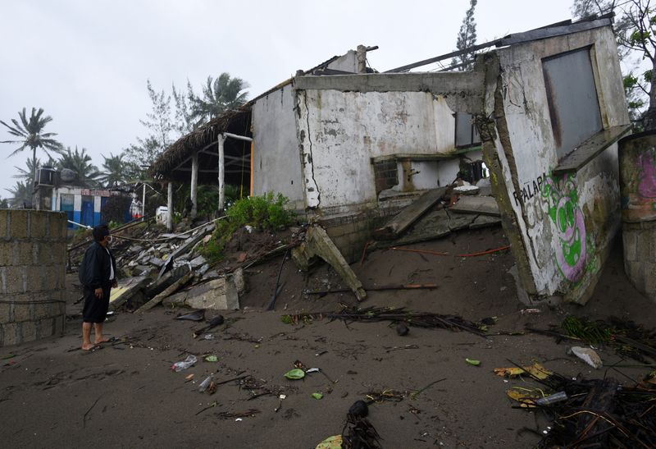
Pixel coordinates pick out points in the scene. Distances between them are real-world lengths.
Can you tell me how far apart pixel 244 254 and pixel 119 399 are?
4468 millimetres

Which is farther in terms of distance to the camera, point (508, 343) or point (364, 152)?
point (364, 152)

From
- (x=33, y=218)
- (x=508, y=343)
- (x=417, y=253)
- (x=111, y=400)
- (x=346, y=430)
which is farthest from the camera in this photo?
(x=417, y=253)

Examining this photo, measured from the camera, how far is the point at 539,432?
6.99ft

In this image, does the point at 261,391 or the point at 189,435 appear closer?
the point at 189,435

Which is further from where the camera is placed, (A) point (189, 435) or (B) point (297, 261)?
(B) point (297, 261)

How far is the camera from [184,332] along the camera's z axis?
4.73m

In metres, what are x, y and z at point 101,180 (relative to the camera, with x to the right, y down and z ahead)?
(-22.11, -4.24, 34.72)

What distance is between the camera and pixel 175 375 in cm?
328

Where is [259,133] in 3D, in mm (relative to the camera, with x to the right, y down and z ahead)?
(-1850, -2459, 9617)

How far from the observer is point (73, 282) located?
998 cm

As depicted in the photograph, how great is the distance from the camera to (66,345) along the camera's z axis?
169 inches

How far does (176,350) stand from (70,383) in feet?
3.43

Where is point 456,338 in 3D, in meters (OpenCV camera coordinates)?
(1.38, 1.23, 3.83)

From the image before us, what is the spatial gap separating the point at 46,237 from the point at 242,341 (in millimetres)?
2970

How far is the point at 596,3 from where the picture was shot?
1139 centimetres

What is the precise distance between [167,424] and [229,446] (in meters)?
0.57

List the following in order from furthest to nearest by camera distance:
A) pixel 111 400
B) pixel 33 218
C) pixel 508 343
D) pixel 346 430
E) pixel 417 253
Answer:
1. pixel 417 253
2. pixel 33 218
3. pixel 508 343
4. pixel 111 400
5. pixel 346 430

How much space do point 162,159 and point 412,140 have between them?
27.5ft

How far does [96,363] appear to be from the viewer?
3.67 m

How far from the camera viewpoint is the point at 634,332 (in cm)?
375

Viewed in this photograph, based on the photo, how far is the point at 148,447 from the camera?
84.3 inches

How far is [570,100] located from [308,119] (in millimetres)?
3853
